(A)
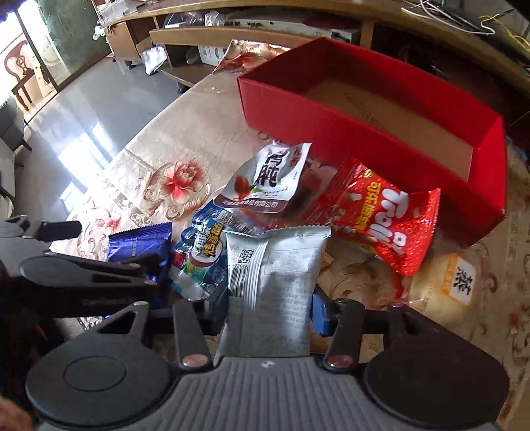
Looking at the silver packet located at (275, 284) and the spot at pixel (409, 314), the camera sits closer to the spot at pixel (409, 314).
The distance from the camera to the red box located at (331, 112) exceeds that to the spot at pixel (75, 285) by 8.9 cm.
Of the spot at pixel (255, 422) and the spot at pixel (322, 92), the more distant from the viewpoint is the spot at pixel (322, 92).
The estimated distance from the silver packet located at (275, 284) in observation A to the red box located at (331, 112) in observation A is 14.9 cm.
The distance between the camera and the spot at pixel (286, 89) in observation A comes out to 28.6 cm.
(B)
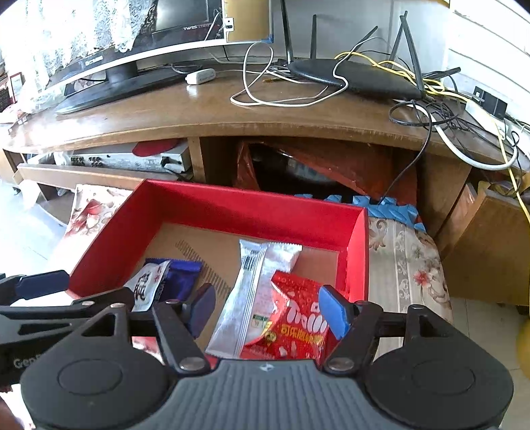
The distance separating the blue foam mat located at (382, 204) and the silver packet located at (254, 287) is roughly 24.5 cm.
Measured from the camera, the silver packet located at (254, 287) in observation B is 24.4 cm away.
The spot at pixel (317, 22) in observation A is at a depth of 32.9 cm.
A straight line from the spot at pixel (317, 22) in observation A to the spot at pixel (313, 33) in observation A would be 2.9 cm long.
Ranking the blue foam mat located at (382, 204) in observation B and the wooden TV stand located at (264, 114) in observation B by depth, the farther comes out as the blue foam mat.
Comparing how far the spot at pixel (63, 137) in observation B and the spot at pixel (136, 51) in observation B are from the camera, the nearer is the spot at pixel (63, 137) in observation B.
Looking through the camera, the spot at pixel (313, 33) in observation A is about 33.7 cm away.
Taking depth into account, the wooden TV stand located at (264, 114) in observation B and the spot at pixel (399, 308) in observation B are 27.7 cm apart.
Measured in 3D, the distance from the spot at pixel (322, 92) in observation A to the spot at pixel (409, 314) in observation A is 32.8 cm.
